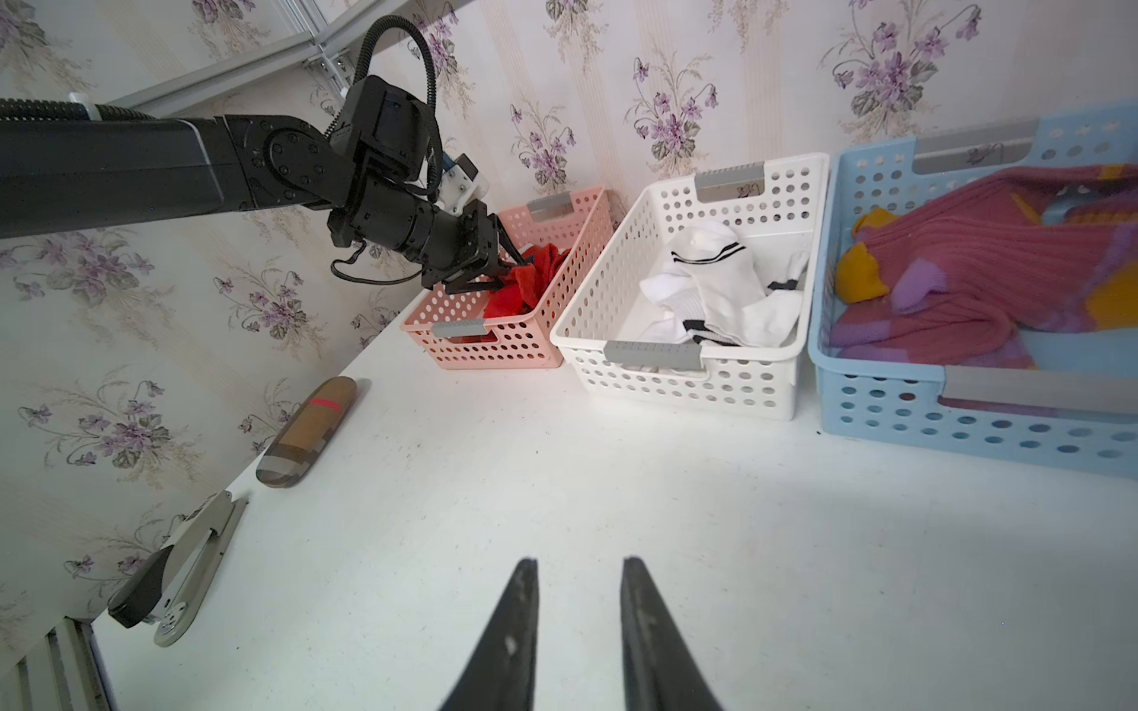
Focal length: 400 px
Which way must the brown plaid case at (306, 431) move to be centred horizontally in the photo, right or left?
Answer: right
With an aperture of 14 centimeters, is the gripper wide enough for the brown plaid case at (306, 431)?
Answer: yes
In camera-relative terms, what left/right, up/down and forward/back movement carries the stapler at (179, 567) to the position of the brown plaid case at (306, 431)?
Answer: 6.4 centimeters right / 11.4 centimeters up / 10.2 centimeters forward
